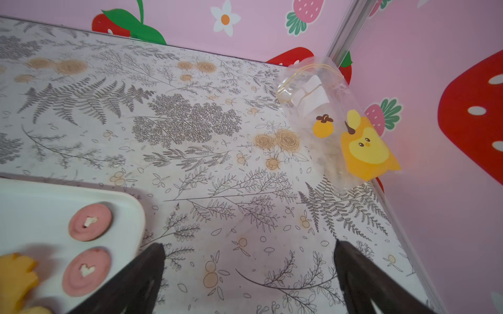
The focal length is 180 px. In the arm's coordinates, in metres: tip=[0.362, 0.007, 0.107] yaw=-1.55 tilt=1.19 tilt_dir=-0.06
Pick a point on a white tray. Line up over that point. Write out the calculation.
White tray: pixel (39, 207)
Going straight down, the gripper lands at: (229, 281)
Offset right in the picture ≈ -0.183 m
Offset up in the picture ≈ 0.047 m
Picture right, in the arm's axes = (cos(yaw), sin(yaw)) = (cos(-1.55), sin(-1.55)) = (0.021, -1.000)
Picture up, in the arm's axes = (-sin(yaw), cos(yaw)) = (1.000, 0.021)
Move = offset right · picture right + offset up · picture up = -0.183 · (0.021, -1.000) + 0.047 · (1.000, 0.021) = (0.043, 0.184) m
Target = tip + move = (0.362, 0.007) + (0.043, 0.184) = (0.405, 0.191) m
Length of the move = √(0.043² + 0.184²) = 0.189 m
Already lined up (within 0.02 m)? 0.189 ≥ 0.02, so no
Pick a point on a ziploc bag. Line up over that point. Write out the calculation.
Ziploc bag: pixel (351, 155)
Going straight down, the gripper lands at: (229, 281)
Offset right in the picture ≈ 0.156 m
Offset up in the picture ≈ 0.137 m
Picture right, in the arm's axes = (cos(yaw), sin(yaw)) = (cos(-1.55), sin(-1.55)) = (0.021, -1.000)
Picture up, in the arm's axes = (-sin(yaw), cos(yaw)) = (1.000, 0.021)
Move = offset right · picture right + offset up · picture up = 0.156 · (0.021, -1.000) + 0.137 · (1.000, 0.021) = (0.140, -0.153) m
Target = tip + move = (0.362, 0.007) + (0.140, -0.153) = (0.502, -0.146) m
Length of the move = √(0.140² + (-0.153)²) = 0.207 m
Already lined up (within 0.02 m)? 0.207 ≥ 0.02, so no
